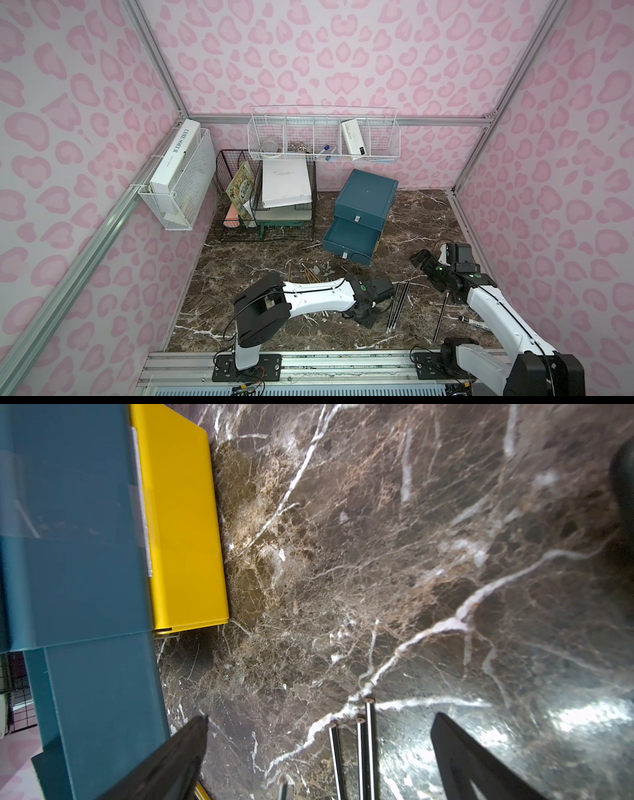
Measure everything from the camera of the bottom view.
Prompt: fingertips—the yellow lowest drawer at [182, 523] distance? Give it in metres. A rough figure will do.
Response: 0.21 meters.

